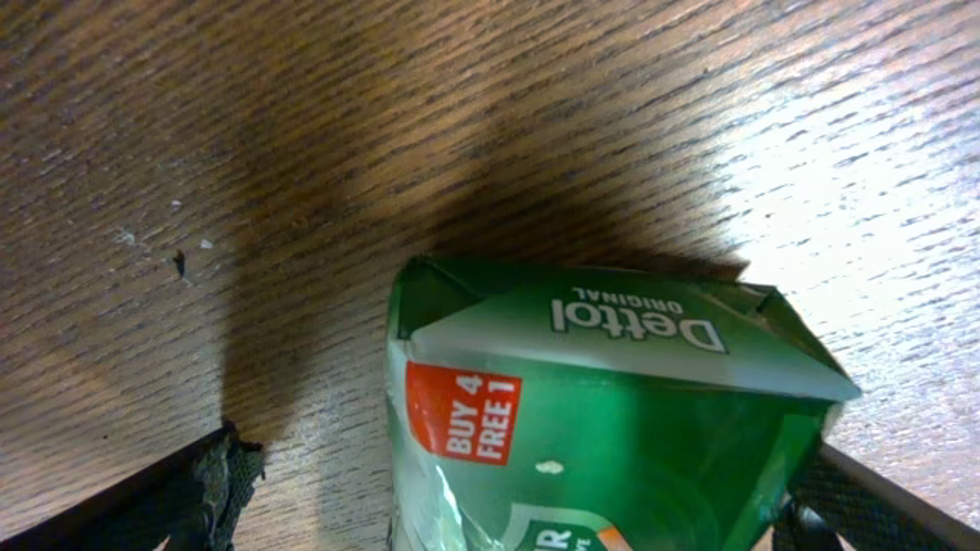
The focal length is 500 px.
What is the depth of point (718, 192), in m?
0.071
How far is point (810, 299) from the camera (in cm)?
8.0
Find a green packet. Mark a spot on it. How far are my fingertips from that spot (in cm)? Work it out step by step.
Where the fingertips would meet: at (484, 456), depth ≈ 9.5 cm
Green packet: at (614, 398), depth ≈ 5.6 cm
Forward = object depth - fingertip depth = 5.6 - 9.5 = -3.9 cm
Right of the fingertips ≈ 1.5 cm
Down from the fingertips ≈ -2.1 cm
Distance = √(forward² + right² + down²) = √((-3.9)² + 1.5² + (-2.1)²) = 4.7 cm
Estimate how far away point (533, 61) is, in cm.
6.3
